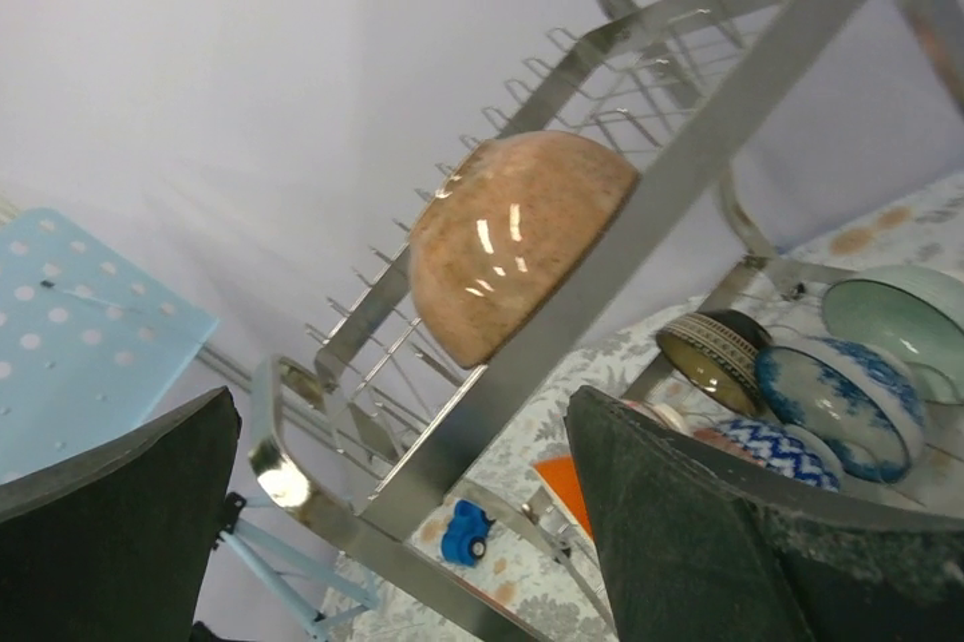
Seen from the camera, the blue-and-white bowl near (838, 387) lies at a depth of 0.39 m.
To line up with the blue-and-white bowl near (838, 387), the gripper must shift right.
